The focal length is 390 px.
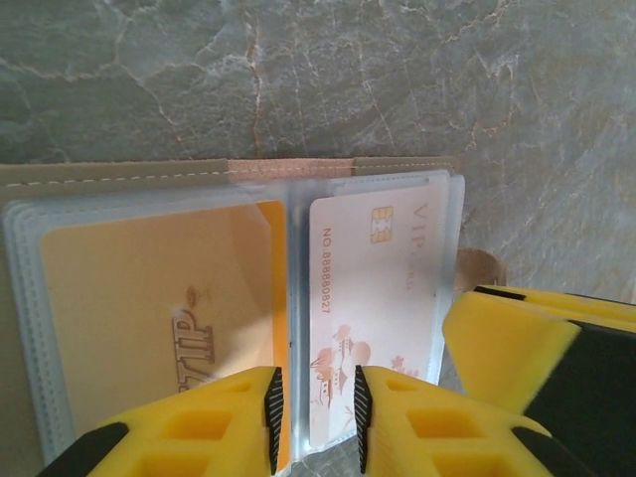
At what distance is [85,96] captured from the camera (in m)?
0.078

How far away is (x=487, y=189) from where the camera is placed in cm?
18.6

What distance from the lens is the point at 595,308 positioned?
117 millimetres

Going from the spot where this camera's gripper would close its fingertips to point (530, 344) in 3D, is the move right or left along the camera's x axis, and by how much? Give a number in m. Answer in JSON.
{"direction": "right", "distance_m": 0.049}

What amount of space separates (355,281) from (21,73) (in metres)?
0.096

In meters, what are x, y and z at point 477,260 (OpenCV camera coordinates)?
(0.078, 0.010, 0.184)

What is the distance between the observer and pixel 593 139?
0.261 metres

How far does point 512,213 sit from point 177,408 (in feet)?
0.641

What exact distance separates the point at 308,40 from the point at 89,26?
54 millimetres

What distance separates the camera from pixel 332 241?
4.50 inches

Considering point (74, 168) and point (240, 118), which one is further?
point (240, 118)

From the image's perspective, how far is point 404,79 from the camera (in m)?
0.135

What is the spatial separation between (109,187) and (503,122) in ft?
0.562

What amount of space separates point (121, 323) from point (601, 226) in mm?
360

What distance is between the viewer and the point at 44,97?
74mm

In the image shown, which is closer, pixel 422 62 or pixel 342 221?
pixel 342 221

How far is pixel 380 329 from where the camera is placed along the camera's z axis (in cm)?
13.8

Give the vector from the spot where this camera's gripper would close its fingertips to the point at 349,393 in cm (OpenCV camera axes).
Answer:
(1.2, 2.0, 4.5)

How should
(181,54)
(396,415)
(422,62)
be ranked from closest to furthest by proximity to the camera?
(396,415)
(181,54)
(422,62)

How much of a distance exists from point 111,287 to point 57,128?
33 mm

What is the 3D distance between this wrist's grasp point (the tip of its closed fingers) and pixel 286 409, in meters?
0.032

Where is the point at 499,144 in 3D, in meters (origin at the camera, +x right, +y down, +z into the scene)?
(0.088, -0.045, 0.184)

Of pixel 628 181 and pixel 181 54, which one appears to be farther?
pixel 628 181

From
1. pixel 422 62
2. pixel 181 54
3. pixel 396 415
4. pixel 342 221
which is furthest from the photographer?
pixel 422 62

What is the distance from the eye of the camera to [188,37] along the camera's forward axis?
0.288 ft

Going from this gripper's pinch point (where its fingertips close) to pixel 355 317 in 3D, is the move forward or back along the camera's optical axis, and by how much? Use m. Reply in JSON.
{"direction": "forward", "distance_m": 0.036}

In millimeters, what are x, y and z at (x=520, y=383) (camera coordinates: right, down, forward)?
(48, 33, 90)
